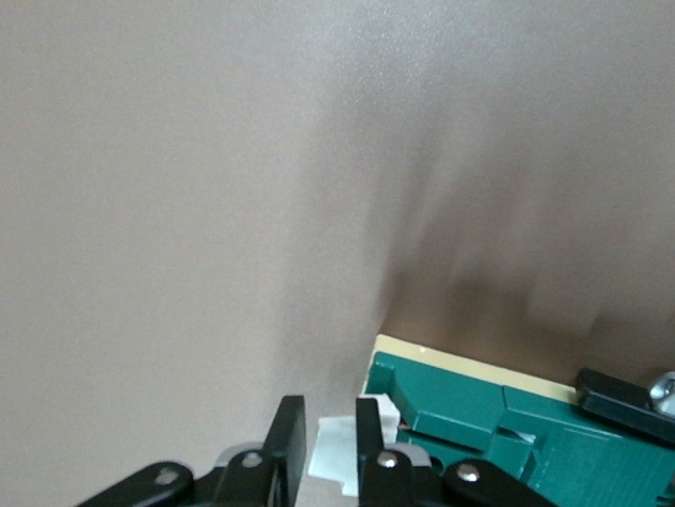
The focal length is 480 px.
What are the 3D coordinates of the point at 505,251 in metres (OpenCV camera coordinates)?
(0.066, -0.001, 0.185)

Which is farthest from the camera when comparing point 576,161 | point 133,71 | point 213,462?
point 213,462

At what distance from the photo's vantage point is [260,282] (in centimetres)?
20.7

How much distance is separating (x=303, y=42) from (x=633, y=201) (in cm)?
13.7

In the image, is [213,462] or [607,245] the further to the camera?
[213,462]

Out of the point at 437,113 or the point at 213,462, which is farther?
the point at 213,462

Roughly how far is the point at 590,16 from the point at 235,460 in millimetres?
179

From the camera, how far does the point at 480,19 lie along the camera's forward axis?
0.542ft

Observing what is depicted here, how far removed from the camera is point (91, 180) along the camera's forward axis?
8.25 inches

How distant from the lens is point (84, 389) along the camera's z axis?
0.241 meters

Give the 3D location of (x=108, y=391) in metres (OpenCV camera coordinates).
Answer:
(-0.113, 0.068, 0.238)

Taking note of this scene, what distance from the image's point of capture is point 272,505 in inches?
4.57

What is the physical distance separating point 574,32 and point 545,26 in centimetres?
1.0

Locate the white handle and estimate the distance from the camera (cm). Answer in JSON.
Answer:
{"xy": [336, 449], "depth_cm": 15.8}

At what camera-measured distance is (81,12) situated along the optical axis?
19.1cm

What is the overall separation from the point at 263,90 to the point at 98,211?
0.092 m

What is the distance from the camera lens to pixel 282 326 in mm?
211

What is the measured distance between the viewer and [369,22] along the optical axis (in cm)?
17.2
